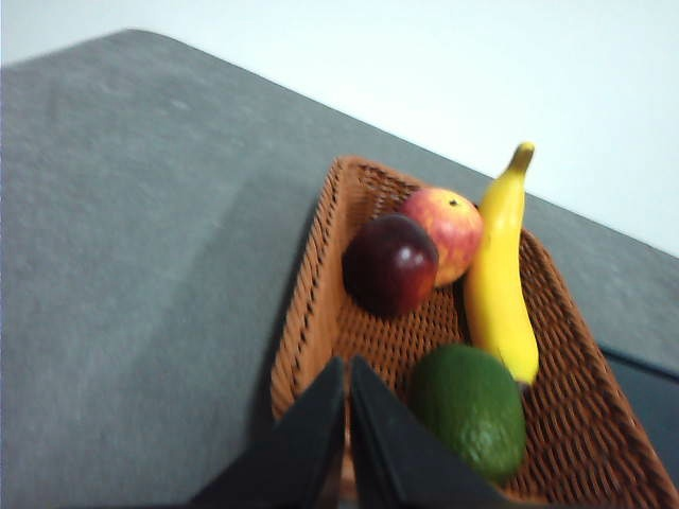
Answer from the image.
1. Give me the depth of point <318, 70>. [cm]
66.3 cm.
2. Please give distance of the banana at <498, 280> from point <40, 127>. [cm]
35.5 cm.
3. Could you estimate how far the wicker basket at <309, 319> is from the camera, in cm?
21.9 cm.
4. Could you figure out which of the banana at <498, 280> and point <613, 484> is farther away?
The banana at <498, 280>.
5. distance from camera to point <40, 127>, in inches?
14.1 in.
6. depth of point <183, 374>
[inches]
9.5 in.
